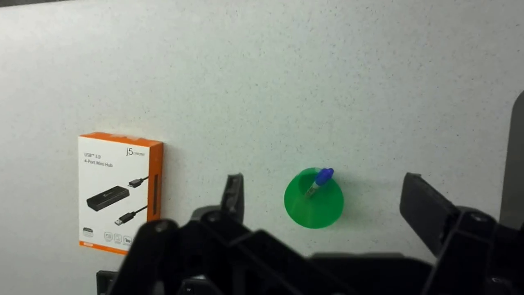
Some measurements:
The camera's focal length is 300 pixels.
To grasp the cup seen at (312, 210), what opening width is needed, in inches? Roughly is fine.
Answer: Around 3 in, I'd say.
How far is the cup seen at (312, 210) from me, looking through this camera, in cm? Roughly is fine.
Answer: 39 cm.
